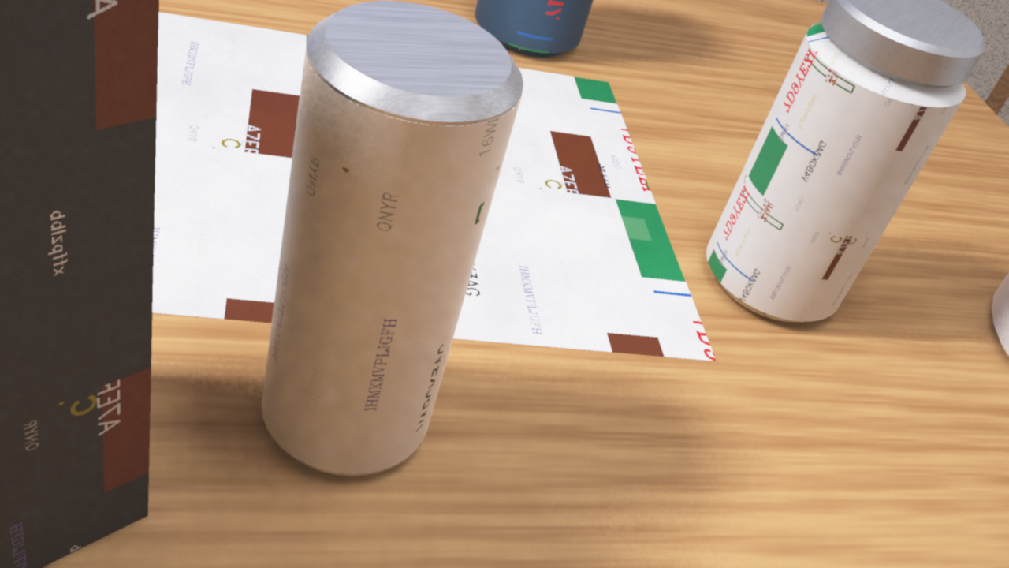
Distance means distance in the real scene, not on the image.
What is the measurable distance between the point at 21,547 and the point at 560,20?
37.7 centimetres

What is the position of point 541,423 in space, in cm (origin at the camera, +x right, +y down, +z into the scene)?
(1.2, 4.7, 34.5)

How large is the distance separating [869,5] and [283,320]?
0.229 meters

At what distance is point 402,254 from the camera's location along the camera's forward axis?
25.0 centimetres

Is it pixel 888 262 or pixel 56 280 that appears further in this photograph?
pixel 888 262

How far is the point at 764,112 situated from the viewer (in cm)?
56.4

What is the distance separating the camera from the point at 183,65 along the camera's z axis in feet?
1.509

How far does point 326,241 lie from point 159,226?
5.84 inches

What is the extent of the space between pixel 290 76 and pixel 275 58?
0.016m

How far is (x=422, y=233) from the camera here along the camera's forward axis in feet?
0.809

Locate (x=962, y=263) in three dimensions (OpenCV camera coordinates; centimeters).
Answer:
(22.2, -1.0, 49.1)

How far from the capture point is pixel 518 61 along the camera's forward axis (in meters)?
0.541

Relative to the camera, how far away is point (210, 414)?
0.314m

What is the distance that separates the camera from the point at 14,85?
0.175 meters

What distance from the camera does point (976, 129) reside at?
614mm

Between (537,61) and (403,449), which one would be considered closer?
(403,449)

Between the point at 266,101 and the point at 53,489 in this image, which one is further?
the point at 266,101
